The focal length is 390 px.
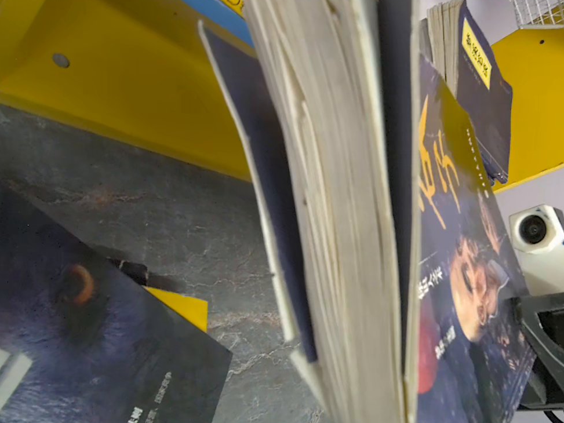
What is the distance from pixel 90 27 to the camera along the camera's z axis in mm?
326

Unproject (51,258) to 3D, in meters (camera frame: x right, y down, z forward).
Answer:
(-0.100, 0.021, 0.204)

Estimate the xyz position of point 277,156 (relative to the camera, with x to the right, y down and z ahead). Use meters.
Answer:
(0.000, -0.011, 0.090)

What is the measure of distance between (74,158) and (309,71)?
0.26m

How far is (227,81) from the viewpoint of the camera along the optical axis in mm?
89

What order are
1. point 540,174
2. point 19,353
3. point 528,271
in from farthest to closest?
1. point 540,174
2. point 528,271
3. point 19,353

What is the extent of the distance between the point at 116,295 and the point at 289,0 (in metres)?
0.18

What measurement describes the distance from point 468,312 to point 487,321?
0.02m

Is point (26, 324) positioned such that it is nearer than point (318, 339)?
No

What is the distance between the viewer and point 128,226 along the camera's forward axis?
30.6cm

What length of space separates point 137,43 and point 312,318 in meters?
0.33

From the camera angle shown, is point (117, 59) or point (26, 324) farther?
point (117, 59)

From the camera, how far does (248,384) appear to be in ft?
1.06

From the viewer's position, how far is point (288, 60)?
0.08 meters

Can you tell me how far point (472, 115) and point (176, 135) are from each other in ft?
0.96

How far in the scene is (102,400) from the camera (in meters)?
0.20

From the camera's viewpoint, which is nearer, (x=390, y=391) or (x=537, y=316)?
(x=390, y=391)

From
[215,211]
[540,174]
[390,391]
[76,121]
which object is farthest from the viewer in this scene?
[540,174]

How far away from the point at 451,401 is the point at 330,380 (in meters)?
0.07

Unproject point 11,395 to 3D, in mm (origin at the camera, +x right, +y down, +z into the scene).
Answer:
(-105, 70, 183)

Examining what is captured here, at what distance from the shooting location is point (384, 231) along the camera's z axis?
7.2 cm

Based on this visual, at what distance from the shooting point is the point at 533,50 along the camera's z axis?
48.6 centimetres

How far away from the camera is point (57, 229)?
0.683ft
